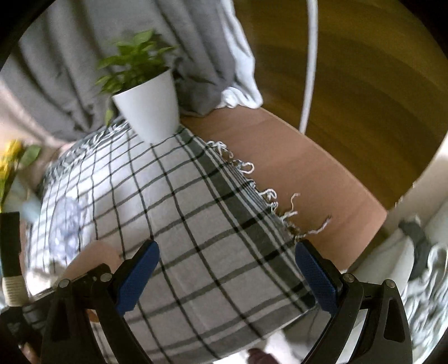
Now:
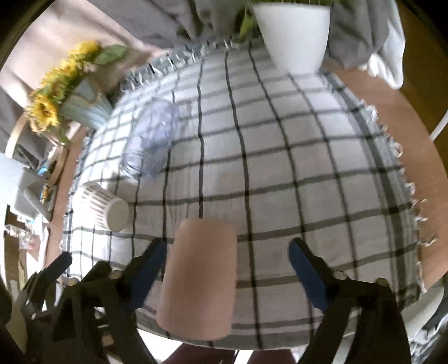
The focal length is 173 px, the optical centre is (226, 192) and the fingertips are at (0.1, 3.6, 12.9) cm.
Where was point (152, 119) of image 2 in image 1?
[66, 212]
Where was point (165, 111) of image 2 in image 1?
[72, 204]
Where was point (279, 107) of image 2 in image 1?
[140, 180]
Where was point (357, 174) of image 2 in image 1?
[202, 210]
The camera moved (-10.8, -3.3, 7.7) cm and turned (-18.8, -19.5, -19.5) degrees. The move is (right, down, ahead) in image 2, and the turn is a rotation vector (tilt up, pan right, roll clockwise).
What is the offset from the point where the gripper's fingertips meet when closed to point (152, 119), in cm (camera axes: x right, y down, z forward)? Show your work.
Match in image 1: (66, 212)
Lens distortion: too large to triangulate
Depth by eye ≈ 22.0 cm
Right of the camera ≈ -10.8 cm
Down from the camera ≈ -10.7 cm
Offset = (right, down, depth) - fingertips = (-10.8, -10.7, 22.0) - (0.1, 3.6, 12.9) = (-10.9, -14.3, 9.1) cm
Between the fingers? no
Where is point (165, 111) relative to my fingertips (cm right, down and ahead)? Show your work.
Match in image 1: (72, 204)
Lens distortion: too large to triangulate
Depth by eye ≈ 22.9 cm
Right of the camera ≈ -9.3 cm
Down from the camera ≈ -12.4 cm
Offset = (right, down, depth) - fingertips = (-9.3, -12.4, 22.9) - (0.1, 3.6, 12.9) = (-9.4, -16.0, 10.0) cm
Between the fingers? no
